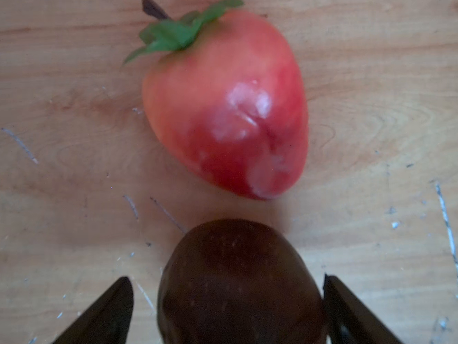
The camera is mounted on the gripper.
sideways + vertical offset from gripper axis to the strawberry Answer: 0.1 centimeters to the right, 6.8 centimeters up
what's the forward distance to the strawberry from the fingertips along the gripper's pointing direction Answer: ~1.0 centimeters
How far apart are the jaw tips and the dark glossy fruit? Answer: ~2.9 centimeters
